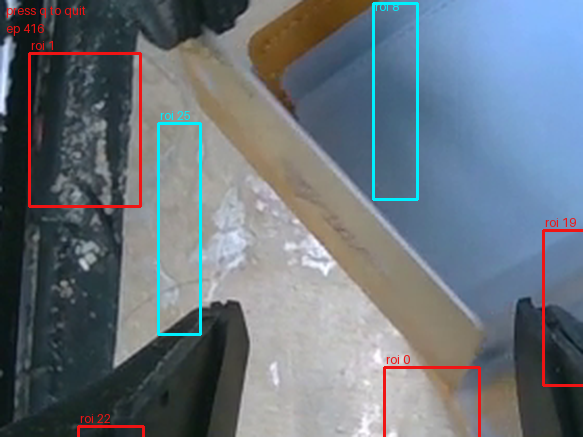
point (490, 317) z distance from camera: 176 millimetres
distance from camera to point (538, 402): 123 millimetres
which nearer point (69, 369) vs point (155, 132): point (155, 132)
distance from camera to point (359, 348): 198 millimetres
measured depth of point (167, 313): 219 millimetres
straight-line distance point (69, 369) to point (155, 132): 74 millimetres
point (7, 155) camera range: 237 millimetres
